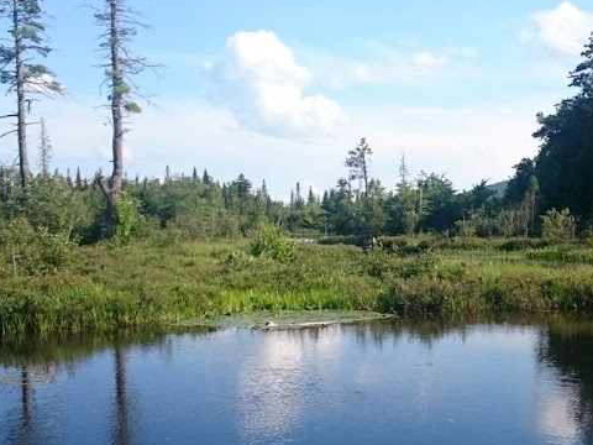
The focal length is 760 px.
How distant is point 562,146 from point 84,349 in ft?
211

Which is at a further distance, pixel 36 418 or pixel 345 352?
pixel 345 352

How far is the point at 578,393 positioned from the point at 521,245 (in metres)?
33.4

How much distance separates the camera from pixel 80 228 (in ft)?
108

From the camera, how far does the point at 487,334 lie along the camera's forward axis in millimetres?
16821

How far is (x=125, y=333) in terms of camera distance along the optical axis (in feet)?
56.4

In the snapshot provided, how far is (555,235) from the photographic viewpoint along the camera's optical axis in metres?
42.9

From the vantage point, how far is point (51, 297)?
57.6ft

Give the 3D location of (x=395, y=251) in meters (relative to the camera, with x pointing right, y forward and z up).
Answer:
(4.05, 30.68, -1.18)

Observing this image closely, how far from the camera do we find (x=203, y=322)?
1821cm

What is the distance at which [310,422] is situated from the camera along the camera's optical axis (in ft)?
33.7

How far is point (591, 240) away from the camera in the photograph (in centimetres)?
4011

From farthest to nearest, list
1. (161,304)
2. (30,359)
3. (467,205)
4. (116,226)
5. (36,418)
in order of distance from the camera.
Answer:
(467,205) → (116,226) → (161,304) → (30,359) → (36,418)

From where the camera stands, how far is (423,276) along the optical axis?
21.9 meters

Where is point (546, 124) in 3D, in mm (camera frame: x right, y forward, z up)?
(25772, 76789, 10159)

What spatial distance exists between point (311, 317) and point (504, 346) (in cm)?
526

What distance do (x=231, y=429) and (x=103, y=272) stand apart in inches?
446

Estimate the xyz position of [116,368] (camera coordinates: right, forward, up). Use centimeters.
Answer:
(-311, 1376, -258)

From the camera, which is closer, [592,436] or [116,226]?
[592,436]

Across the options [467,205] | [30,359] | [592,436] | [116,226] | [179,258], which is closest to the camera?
[592,436]

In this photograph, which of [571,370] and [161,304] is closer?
[571,370]

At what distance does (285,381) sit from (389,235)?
155ft

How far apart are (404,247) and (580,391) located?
115ft
